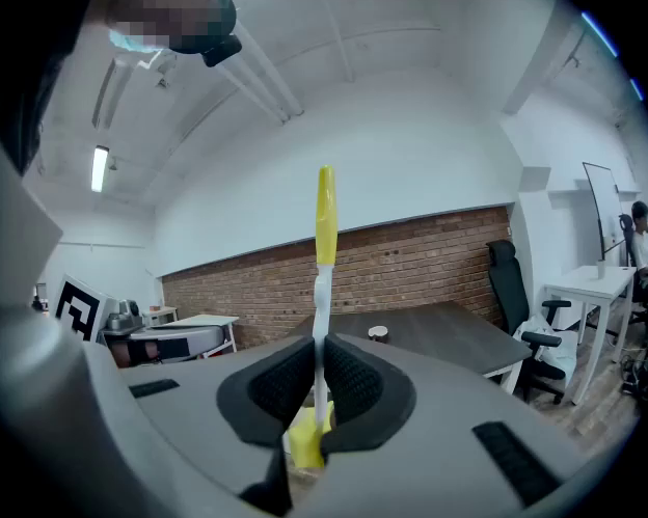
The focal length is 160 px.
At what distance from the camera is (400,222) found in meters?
1.124

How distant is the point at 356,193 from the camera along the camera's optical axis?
3.605ft

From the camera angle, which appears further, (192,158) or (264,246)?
(192,158)

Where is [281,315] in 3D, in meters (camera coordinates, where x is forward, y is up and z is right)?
(1.437, -0.539, -0.403)

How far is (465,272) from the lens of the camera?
3.122 feet

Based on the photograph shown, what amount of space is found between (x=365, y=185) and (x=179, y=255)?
2706 mm

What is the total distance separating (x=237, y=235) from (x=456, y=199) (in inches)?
75.40

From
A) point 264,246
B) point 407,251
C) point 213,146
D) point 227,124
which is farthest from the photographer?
point 213,146

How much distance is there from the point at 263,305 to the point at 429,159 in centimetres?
194.8

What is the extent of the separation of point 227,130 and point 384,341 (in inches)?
108.71

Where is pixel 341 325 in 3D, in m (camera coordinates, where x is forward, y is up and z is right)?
(1.012, -0.449, 0.115)

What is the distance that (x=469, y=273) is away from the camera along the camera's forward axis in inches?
36.98

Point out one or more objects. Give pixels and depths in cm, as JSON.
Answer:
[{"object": "yellow-and-white brush", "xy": [324, 216], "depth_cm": 12.0}]

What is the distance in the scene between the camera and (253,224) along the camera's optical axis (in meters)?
1.401

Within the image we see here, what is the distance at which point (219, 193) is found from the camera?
1597 millimetres

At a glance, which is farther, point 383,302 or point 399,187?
point 383,302

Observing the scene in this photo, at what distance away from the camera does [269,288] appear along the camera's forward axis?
1.487 m

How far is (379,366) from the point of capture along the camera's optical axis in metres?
0.062
